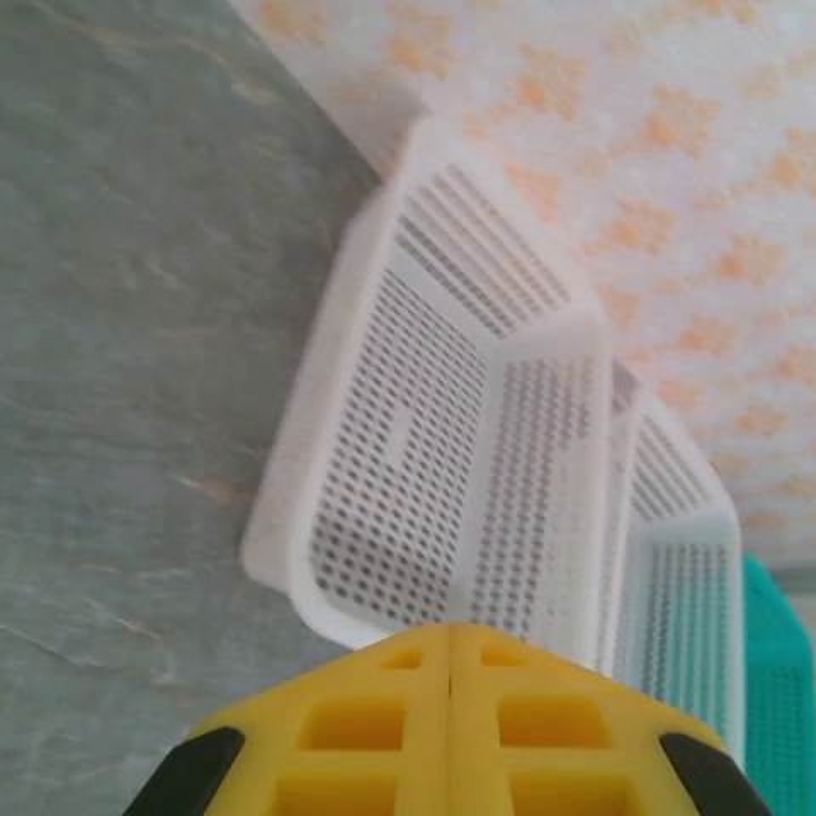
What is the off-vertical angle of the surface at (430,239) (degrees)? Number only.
18
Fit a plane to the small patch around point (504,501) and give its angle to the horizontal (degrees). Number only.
76
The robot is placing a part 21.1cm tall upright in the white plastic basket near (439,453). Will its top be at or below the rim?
No
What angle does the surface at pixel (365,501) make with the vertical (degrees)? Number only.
89
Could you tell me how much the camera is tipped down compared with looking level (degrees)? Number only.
41
